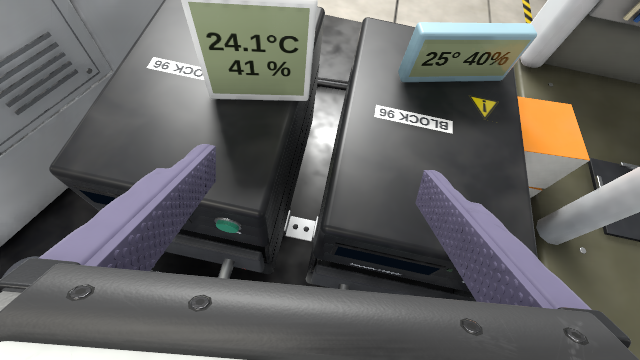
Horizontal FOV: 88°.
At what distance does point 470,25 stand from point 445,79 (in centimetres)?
5.1

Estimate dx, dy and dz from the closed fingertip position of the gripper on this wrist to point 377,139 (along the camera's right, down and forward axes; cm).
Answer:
(4.9, -3.1, 7.1)

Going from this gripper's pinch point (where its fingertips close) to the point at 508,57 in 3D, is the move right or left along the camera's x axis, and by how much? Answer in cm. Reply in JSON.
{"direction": "right", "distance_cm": 16.9}

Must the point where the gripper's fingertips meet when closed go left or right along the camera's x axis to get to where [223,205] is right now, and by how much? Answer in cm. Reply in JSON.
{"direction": "left", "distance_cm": 7.0}

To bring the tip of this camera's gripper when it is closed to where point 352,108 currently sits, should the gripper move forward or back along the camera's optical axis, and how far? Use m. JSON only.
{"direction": "forward", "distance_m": 0.084}

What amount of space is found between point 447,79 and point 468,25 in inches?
2.03

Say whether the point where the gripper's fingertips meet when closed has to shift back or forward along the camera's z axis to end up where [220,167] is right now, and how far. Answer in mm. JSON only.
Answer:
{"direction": "forward", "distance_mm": 44}

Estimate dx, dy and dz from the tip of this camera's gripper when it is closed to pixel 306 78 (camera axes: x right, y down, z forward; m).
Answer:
(-0.010, -0.078, 0.057)

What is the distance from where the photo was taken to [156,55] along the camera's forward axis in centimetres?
30.0

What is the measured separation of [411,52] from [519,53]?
99 millimetres

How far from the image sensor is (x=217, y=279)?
0.076 m

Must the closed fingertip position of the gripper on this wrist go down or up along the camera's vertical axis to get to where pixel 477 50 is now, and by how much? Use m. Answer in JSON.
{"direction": "up", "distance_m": 0.109}

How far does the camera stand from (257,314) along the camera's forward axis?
0.068 metres

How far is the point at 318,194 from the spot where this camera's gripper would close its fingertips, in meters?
0.270

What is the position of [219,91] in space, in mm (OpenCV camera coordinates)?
(-83, -73, 272)

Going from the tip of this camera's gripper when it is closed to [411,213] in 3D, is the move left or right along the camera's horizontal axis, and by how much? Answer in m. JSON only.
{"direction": "right", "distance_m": 0.069}

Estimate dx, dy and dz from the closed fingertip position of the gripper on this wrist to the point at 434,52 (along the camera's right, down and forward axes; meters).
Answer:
(0.098, -0.106, 0.073)

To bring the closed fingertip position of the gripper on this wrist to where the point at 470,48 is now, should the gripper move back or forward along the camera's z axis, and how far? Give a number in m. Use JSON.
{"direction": "forward", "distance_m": 0.074}

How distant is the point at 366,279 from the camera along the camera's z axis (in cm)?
30.5

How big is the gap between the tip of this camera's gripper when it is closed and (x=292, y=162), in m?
0.150
